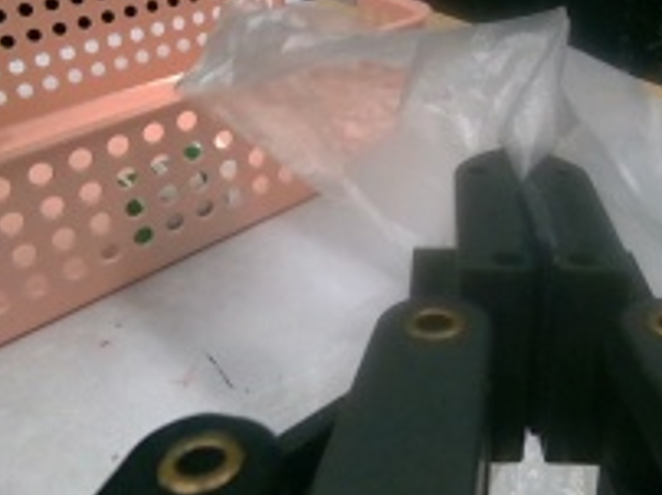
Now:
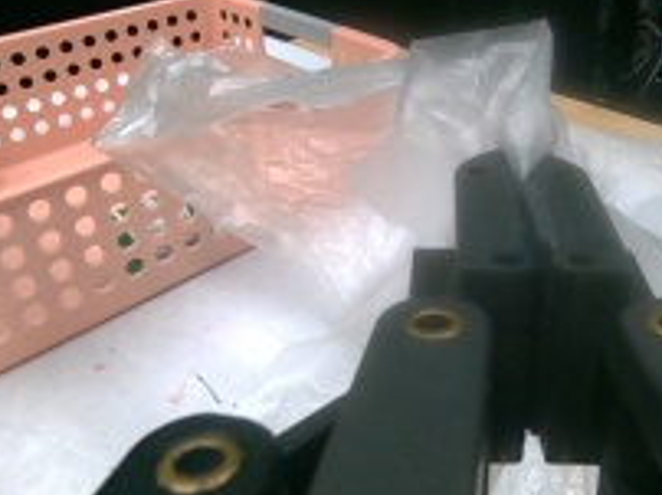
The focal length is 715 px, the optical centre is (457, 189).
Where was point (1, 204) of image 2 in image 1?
[1, 167]
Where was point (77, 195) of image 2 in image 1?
[80, 158]
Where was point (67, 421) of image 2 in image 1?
[68, 401]
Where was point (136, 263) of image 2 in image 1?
[144, 233]
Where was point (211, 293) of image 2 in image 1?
[224, 266]
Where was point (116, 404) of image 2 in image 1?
[121, 385]
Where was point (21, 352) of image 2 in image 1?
[22, 324]
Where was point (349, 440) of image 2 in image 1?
on the gripper
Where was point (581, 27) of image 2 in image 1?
out of view
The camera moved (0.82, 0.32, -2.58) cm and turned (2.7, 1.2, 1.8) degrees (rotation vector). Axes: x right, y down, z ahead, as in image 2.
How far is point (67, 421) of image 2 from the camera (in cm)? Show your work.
Match in image 1: (68, 401)
Lens distortion: small
Corrected for the turn = (68, 401) rotated by (-2.7, -1.2, -1.8) degrees = (50, 454)
Disparity in y = 454 − 421 = 33 px
Pixels from centre = 454 − 189 = 265 px
Depth = (focal length × move down − pixels from centre × move ahead) ÷ disparity = (715 × 0.32 − 265 × (-2.58)) ÷ 33 = (228.8 − (-683.7)) ÷ 33 = 912.5 ÷ 33 = 27.7 cm
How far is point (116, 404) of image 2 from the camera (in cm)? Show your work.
Match in image 1: (121, 385)
Lens distortion: small
Corrected for the turn = (121, 385) rotated by (-2.7, -1.2, -1.8) degrees = (104, 435)
Disparity in y = 435 − 404 = 31 px
Pixels from centre = 435 − 189 = 246 px
Depth = (focal length × move down − pixels from centre × move ahead) ÷ disparity = (715 × 0.32 − 246 × (-2.58)) ÷ 31 = (228.8 − (-634.68)) ÷ 31 = 863.48 ÷ 31 = 27.9 cm
